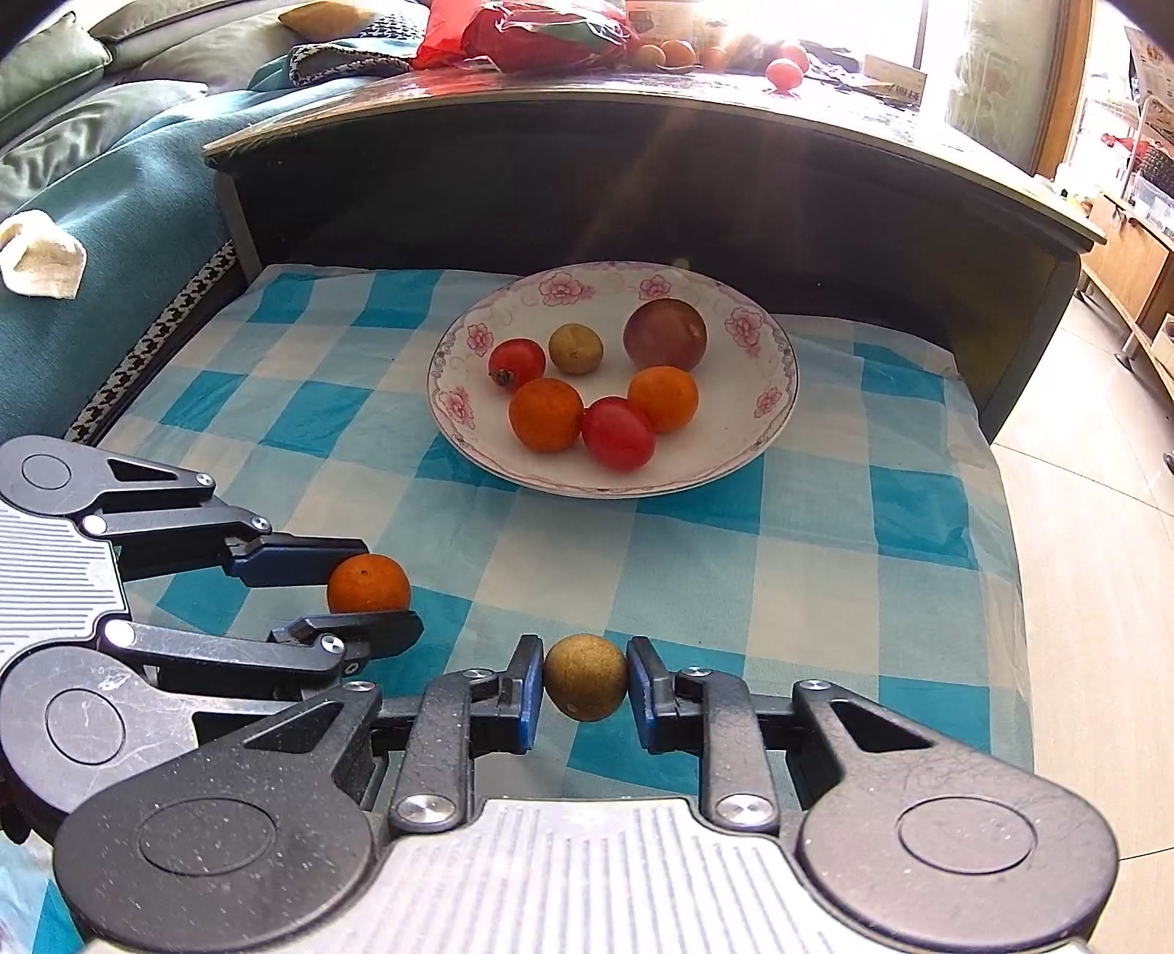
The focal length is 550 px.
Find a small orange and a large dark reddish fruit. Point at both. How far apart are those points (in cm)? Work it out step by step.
Small orange: at (662, 392), depth ≈ 23.9 cm
Large dark reddish fruit: at (666, 329), depth ≈ 25.5 cm
Gap in the image plane ≈ 3.6 cm
Depth gap = 25.5 - 23.9 = 1.6 cm
Straight-line distance = √(gap in the image plane² + depth gap²) = √(3.6² + 1.6²) = 3.9 cm
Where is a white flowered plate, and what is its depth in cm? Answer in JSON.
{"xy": [748, 376], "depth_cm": 26.6}
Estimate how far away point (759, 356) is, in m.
0.266
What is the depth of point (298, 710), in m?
0.076
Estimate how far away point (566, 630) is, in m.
0.209
